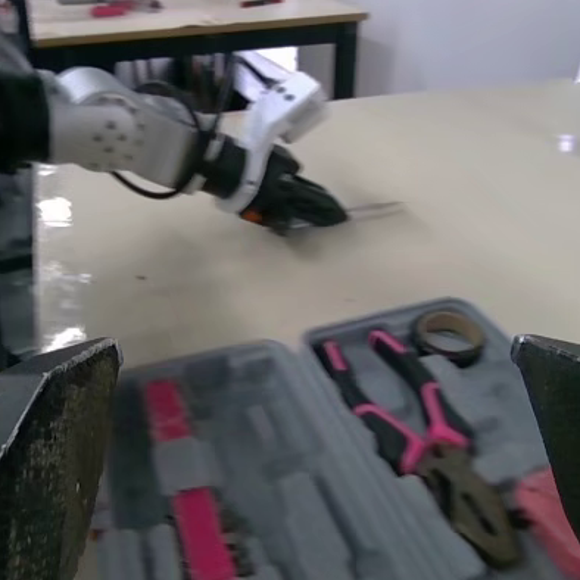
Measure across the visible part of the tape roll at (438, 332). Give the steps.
Real span ≈ 4.2 cm
Endpoints: (413, 324), (483, 348)
Apparent span = sqrt((483 - 413)^2 + (348 - 324)^2) = 74 px
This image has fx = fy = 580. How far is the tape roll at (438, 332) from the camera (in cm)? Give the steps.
Depth = focal length * real span / apparent span = 580 * 4.2 / 74 = 32.9 cm
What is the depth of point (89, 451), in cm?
8.5
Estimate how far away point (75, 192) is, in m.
0.58
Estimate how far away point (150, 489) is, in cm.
26.9
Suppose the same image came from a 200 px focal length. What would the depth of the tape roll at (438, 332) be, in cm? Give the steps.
Depth = focal length * real span / apparent span = 200 * 4.2 / 74 = 11.4 cm
